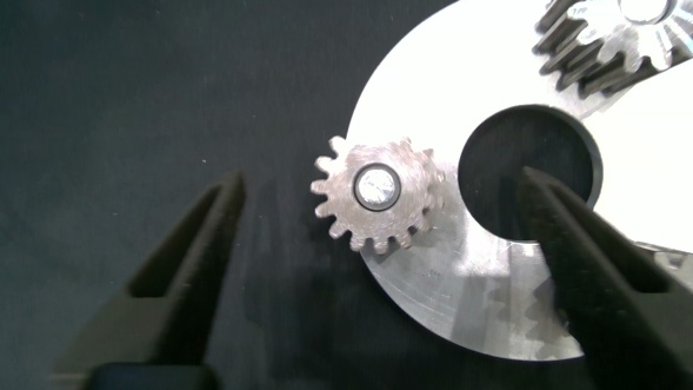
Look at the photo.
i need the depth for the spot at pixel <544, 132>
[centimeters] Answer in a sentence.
I'd say 14.4 cm.

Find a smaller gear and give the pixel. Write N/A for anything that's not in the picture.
<375, 196>

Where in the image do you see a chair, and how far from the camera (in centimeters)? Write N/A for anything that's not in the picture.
N/A

